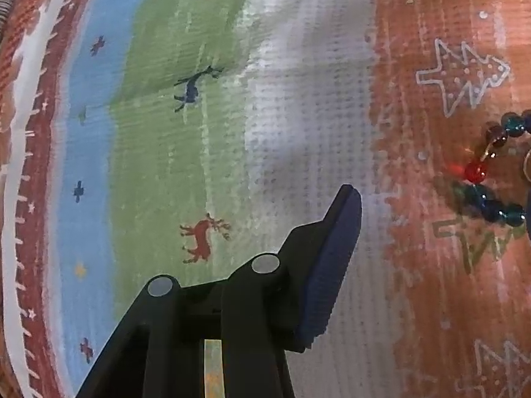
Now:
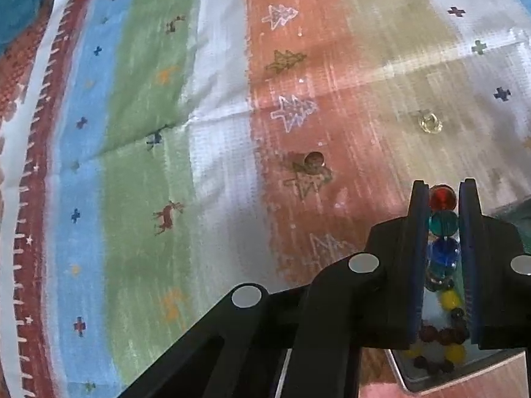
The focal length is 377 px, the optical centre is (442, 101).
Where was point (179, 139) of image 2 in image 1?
[230, 100]
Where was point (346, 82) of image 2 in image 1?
out of view
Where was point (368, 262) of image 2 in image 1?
on the gripper
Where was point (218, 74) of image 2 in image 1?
out of view
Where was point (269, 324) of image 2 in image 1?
on the gripper
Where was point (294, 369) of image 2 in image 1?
on the gripper
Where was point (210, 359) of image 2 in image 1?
on the gripper
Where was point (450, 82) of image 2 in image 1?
out of view
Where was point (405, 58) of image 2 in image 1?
out of view
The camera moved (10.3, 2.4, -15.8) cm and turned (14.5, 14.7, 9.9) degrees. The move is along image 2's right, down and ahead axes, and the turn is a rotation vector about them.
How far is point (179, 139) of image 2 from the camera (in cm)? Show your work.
In image 1: (230, 100)
Lens distortion: too large to triangulate
Depth by eye ≈ 29.2 cm
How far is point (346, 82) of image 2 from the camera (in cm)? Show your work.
In image 1: out of view, so can't triangulate
Depth by eye ≈ 35.1 cm
